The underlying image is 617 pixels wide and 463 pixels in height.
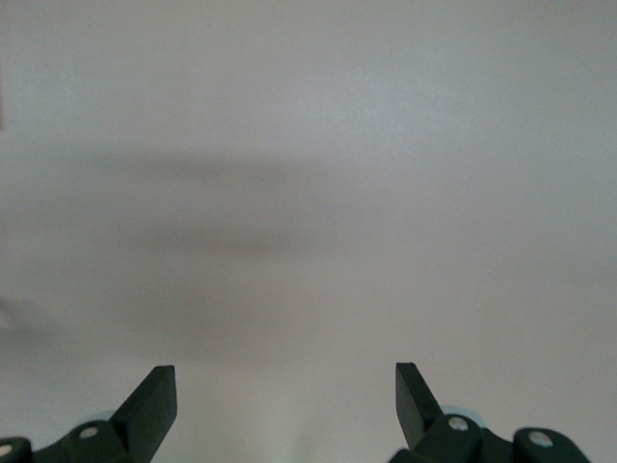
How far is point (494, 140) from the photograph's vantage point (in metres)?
0.51

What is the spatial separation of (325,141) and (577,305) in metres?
0.46

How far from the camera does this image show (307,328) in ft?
1.90

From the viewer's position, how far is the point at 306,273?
1.823ft

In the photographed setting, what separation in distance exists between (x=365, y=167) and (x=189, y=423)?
50.9 centimetres

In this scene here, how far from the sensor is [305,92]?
0.49 m

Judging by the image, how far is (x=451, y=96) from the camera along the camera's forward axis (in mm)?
493

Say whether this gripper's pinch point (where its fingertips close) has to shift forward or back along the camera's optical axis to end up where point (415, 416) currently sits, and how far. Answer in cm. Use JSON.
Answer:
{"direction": "back", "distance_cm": 4.6}

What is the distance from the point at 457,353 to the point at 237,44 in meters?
0.56

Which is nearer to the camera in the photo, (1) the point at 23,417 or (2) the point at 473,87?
(2) the point at 473,87

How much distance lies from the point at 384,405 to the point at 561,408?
29.7 centimetres

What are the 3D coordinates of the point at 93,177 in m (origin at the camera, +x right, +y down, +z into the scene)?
(-0.305, -0.078, 0.518)

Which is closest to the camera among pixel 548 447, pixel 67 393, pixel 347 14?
pixel 548 447

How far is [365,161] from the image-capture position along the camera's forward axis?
1.688 ft

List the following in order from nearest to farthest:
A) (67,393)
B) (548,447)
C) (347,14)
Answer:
(548,447), (347,14), (67,393)

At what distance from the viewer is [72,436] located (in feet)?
0.34

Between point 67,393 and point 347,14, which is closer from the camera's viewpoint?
point 347,14

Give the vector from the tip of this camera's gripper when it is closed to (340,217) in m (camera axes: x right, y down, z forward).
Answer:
(0.053, -0.082, 0.370)

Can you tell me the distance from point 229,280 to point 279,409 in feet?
0.79

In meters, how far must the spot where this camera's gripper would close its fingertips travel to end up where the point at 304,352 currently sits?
0.44

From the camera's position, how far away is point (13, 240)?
0.54 m

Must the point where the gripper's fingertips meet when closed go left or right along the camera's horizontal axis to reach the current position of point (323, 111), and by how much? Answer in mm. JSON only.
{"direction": "right", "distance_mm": 27}

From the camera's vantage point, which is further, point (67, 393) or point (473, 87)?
point (67, 393)

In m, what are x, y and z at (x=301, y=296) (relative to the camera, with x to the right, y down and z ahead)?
(-0.015, 0.096, 0.565)

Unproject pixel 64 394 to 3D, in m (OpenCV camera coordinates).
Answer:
(-0.406, 0.264, 0.607)

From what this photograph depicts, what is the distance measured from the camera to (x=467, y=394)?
0.61 metres

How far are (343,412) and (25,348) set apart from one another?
1.708 ft
